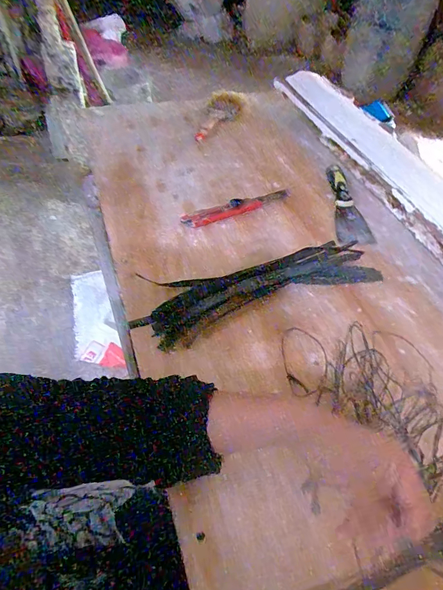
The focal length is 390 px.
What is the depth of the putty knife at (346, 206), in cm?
66.8
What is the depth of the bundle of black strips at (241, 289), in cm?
52.2
